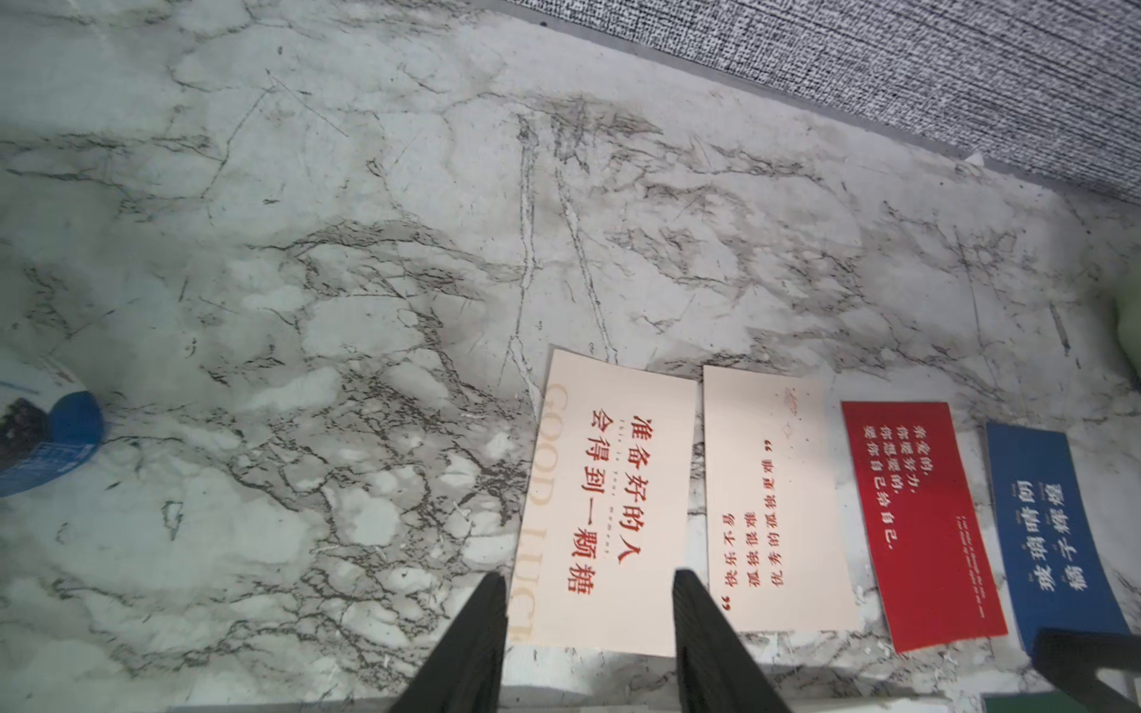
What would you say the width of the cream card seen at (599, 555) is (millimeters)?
around 90 mm
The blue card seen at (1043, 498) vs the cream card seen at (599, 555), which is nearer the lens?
the cream card
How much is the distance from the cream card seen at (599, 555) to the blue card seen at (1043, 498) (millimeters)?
around 333 mm
